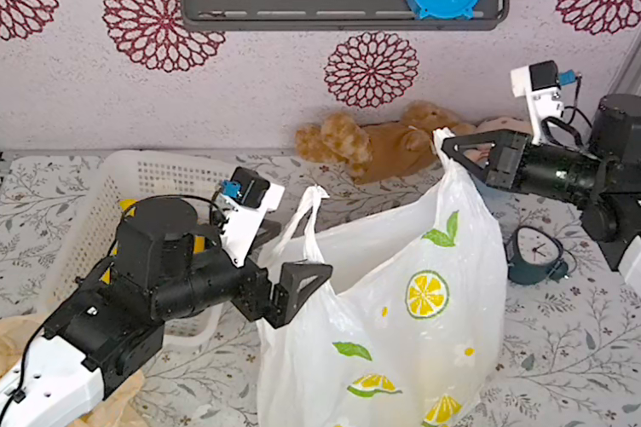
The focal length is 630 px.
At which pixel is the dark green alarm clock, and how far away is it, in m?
(540, 256), 1.038 m
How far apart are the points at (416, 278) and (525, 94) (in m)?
0.255
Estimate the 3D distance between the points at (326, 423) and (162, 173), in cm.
53.8
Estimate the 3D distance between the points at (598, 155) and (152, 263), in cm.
45.3
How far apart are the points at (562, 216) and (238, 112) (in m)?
0.625
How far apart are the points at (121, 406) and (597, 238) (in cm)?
59.6
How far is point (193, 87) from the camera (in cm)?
117.4
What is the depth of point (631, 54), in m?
1.102
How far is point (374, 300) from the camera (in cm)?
73.5
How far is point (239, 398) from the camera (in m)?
0.921
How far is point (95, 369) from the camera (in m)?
0.511
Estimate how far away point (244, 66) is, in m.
1.134
